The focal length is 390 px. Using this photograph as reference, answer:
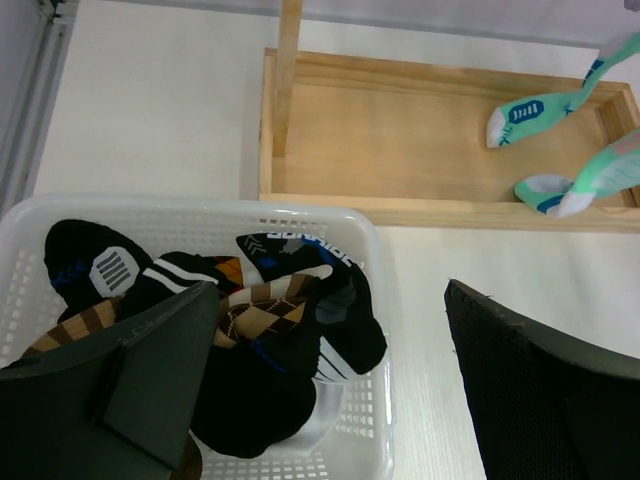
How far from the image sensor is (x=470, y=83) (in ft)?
1.912

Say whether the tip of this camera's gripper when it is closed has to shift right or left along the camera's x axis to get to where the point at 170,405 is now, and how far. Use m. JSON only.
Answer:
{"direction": "left", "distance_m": 0.044}

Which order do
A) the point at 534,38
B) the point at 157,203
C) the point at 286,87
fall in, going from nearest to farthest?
the point at 157,203, the point at 286,87, the point at 534,38

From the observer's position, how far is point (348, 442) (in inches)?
14.35

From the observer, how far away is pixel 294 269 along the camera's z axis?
44.7 centimetres

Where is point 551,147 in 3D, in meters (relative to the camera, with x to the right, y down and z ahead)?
(0.351, -0.144, 0.600)

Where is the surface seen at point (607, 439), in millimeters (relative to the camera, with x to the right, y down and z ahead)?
(44, 31, 61)

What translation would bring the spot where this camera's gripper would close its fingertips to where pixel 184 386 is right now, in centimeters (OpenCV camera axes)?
(-4.4, 2.5, -3.1)

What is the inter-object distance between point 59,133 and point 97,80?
9.4 cm

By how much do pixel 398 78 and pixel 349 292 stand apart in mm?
362

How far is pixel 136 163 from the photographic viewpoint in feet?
1.624

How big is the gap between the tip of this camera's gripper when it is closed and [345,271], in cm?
21.9

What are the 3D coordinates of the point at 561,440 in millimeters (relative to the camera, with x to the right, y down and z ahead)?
(45, 38, 73)

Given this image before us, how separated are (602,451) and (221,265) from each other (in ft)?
1.286

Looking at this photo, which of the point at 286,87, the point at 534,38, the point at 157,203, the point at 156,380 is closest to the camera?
the point at 156,380

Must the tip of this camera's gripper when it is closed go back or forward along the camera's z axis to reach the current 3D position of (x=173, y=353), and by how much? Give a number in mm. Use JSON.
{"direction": "back", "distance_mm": 39}

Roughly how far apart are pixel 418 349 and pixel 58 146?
512 mm

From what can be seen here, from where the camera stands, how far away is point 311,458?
0.372 meters

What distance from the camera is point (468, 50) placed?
2.160 ft

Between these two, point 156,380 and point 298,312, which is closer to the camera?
point 156,380

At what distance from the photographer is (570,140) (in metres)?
0.611

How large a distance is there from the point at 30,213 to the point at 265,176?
23.0 cm

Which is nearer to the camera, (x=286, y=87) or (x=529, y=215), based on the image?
(x=286, y=87)

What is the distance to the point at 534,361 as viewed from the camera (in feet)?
0.269

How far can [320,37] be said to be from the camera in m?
0.619

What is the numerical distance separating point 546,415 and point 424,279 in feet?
1.398
